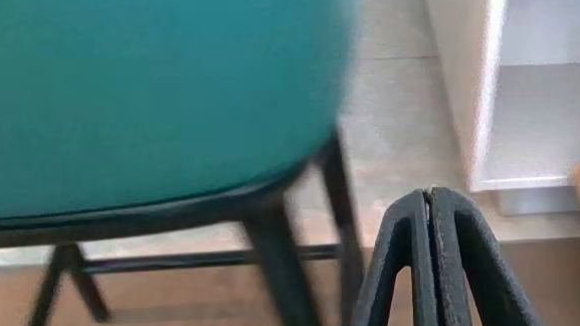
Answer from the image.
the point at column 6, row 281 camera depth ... 43 in.
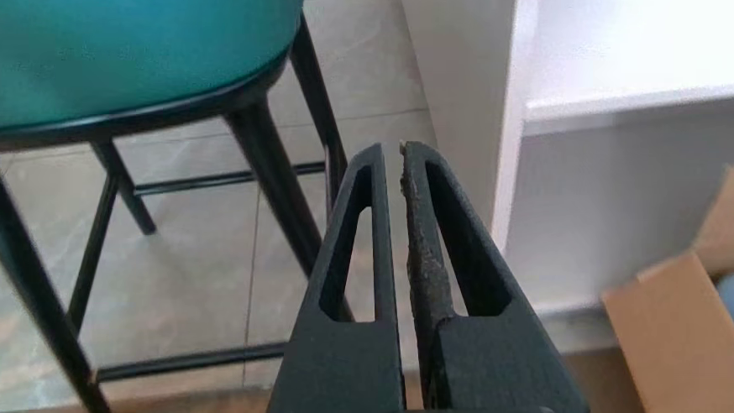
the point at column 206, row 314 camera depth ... 36 in.
